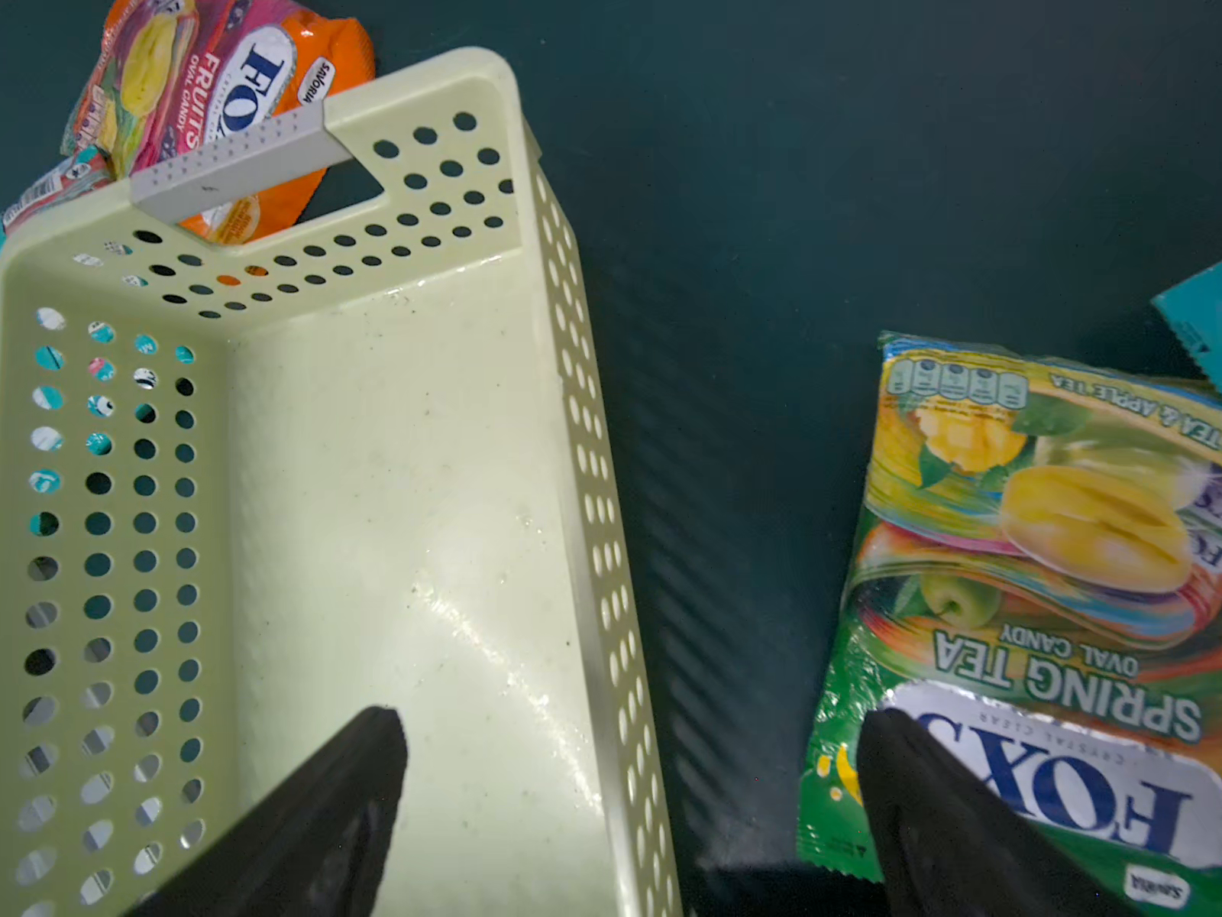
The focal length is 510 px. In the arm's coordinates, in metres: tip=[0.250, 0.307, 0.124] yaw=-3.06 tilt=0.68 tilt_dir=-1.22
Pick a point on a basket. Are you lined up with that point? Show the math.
Basket: pixel (302, 520)
Going straight down, the gripper lands at: (684, 641)
Offset right in the image ≈ -0.182 m
Offset up in the image ≈ 0.044 m
Image right, in the arm's axes = (cos(yaw), sin(yaw)) = (cos(-3.06), sin(-3.06)) = (-0.997, -0.082)
Image up, in the arm's axes = (-sin(yaw), cos(yaw)) = (0.082, -0.997)
Move = offset right × image right + offset up × image up = -0.182 × (-0.997, -0.082) + 0.044 × (0.082, -0.997) = (0.185, -0.029) m
New position = tip + move = (0.250, 0.307) + (0.185, -0.029) = (0.435, 0.278) m
Length of the move = √(0.185² + (-0.029)²) = 0.187 m
Lined up (within 0.02 m)? 0.187 ≥ 0.02, so no
